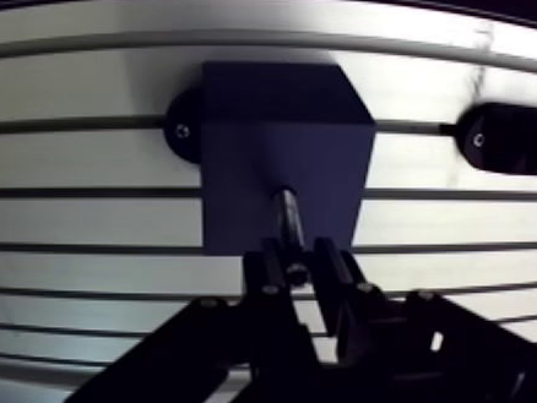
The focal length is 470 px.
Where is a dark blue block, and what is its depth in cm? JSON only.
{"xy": [272, 123], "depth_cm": 18.8}
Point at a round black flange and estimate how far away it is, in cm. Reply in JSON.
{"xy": [182, 124], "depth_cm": 25.3}
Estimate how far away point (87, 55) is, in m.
0.24
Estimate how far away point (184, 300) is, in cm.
36.2
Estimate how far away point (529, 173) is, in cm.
23.7
